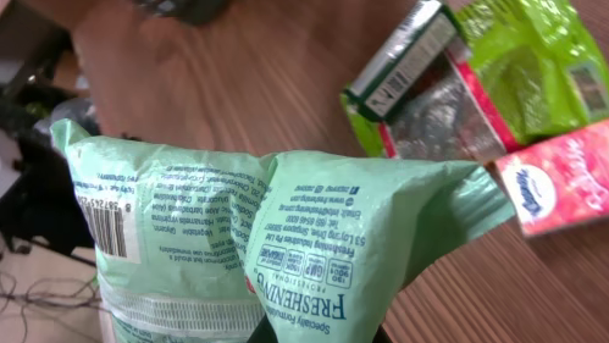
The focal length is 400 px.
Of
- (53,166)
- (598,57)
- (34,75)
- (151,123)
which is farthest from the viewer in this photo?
(34,75)

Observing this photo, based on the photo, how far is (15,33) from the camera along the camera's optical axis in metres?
1.358

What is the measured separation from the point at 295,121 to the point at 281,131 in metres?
0.019

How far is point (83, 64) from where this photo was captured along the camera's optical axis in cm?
72.5

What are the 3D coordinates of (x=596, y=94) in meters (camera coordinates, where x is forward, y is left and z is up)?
(0.243, -0.187, 0.049)

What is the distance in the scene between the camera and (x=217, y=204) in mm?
94

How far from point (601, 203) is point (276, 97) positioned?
0.303 meters

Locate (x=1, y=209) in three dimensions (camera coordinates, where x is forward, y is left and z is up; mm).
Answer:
(316, 235, -30)

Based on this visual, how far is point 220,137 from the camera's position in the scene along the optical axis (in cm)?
45.6

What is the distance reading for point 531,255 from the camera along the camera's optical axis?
0.250m

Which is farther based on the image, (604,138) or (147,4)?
(147,4)

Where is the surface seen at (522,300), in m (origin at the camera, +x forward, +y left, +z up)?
(0.245, -0.141, -0.083)

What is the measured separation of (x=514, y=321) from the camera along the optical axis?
0.245 meters

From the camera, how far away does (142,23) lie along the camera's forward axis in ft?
2.100

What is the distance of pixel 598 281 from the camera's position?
22.6 cm

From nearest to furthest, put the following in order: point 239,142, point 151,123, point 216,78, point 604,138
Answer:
point 604,138
point 239,142
point 216,78
point 151,123

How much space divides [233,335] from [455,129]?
0.221 metres

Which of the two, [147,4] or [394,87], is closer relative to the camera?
[394,87]

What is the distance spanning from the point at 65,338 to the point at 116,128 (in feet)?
4.825

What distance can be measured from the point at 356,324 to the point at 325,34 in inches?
14.97

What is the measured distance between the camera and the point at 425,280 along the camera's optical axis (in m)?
0.283

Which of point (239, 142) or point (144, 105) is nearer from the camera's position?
point (239, 142)

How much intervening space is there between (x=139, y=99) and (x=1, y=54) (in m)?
1.128
